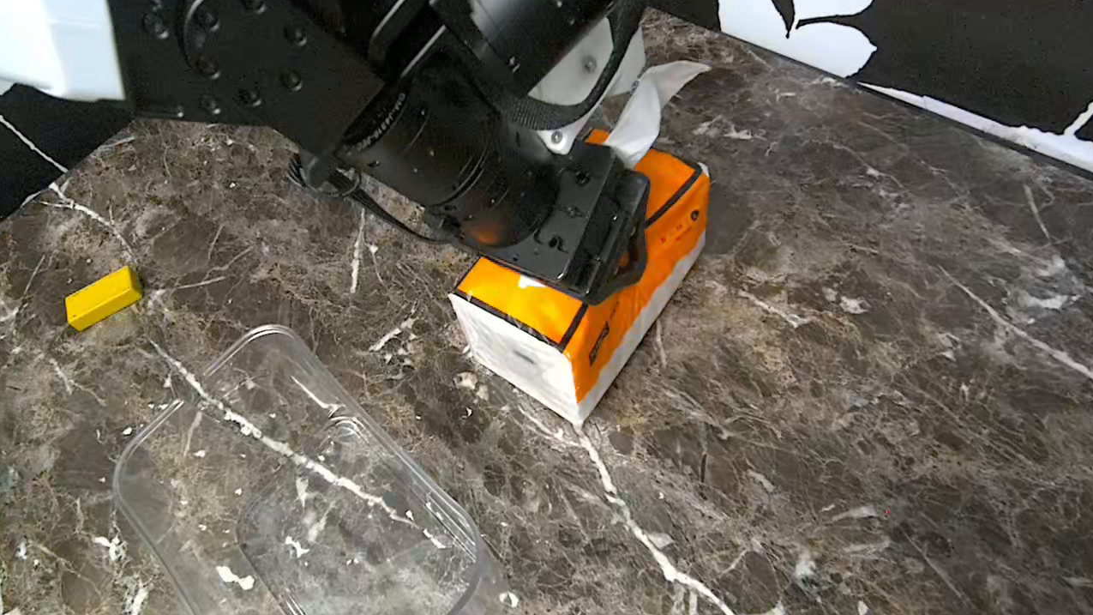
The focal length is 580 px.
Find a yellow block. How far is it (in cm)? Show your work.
Position in the image: (104, 298)
Edge pixels: (67, 317), (140, 280)
Size in pixels = sqrt((140 - 67)^2 + (317 - 280)^2) = 82 px
True size: about 6.6 cm
Depth = focal length * true size / size in pixels = 580 * 6.6 / 82 = 46.7 cm
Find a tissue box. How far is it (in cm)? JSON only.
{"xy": [597, 328], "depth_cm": 33.3}
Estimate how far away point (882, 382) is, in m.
0.351
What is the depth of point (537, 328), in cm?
32.2
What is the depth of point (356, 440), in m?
0.399
